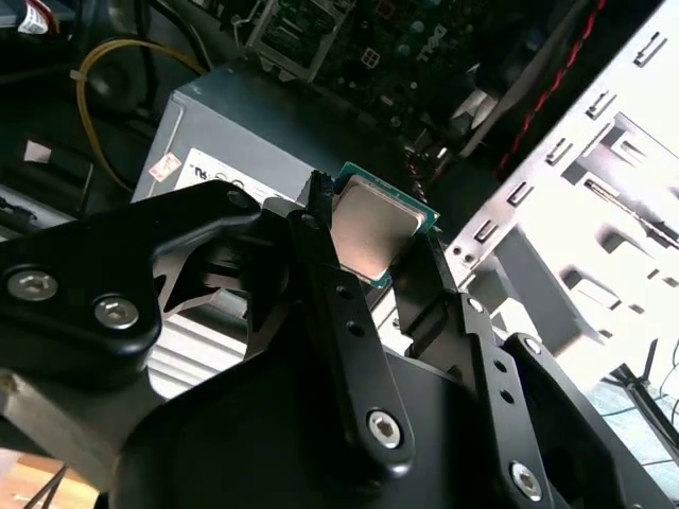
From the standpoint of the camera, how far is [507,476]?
0.068m

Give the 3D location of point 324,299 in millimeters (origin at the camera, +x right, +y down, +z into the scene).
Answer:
(-3, 10, 85)

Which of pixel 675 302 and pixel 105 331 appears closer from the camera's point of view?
pixel 105 331

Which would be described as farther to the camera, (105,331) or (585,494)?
(585,494)

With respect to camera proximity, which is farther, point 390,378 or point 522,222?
point 522,222

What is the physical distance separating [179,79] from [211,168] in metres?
0.167

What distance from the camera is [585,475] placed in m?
0.088

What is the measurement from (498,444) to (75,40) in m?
0.361

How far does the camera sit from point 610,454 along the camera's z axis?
87 millimetres

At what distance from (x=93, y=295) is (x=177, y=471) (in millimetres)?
32

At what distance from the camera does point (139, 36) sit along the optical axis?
0.980ft

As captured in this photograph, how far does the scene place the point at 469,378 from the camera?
9.2 centimetres

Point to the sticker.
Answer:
(166, 168)

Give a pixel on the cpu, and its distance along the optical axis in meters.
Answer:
(371,225), 0.150 meters

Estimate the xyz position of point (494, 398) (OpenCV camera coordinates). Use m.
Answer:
(0.031, 0.029, 0.084)

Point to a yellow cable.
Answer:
(82, 91)

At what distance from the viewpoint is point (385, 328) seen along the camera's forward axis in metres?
0.223

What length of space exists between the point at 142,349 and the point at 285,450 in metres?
0.027

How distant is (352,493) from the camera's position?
6.1 cm

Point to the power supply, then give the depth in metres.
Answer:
(245,138), 0.185 metres

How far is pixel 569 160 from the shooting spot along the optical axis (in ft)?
0.559
